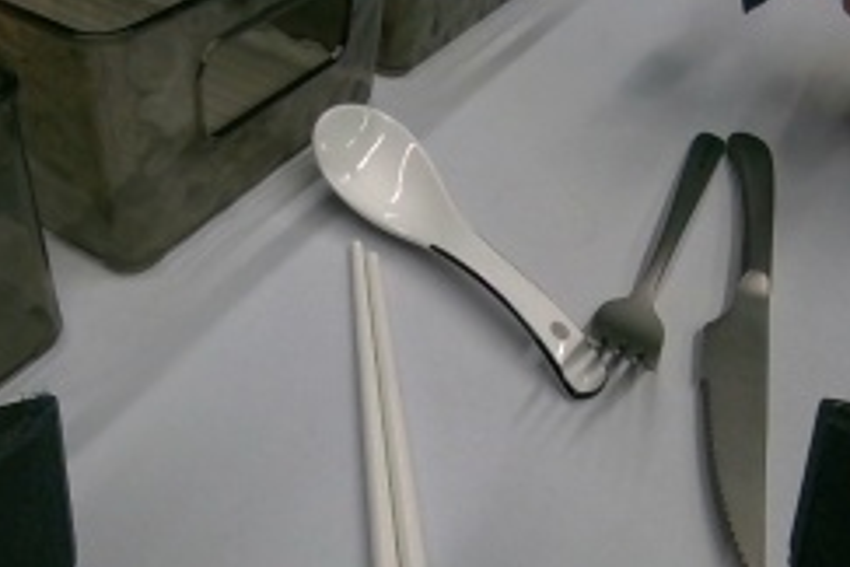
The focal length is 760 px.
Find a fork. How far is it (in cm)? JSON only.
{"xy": [624, 330], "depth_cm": 24.5}
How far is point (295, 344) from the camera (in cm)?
23.1
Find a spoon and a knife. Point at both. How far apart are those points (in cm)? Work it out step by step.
Spoon: pixel (376, 166), depth ~ 27.4 cm
Knife: pixel (736, 334), depth ~ 24.9 cm
Difference in the image plane ~ 13.3 cm
Depth difference = 27.4 - 24.9 = 2.5 cm
Total distance = sqrt(difference in the image plane**2 + depth difference**2) = sqrt(13.3**2 + 2.5**2) = 13.5 cm
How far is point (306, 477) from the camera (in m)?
0.200
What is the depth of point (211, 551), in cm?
18.4
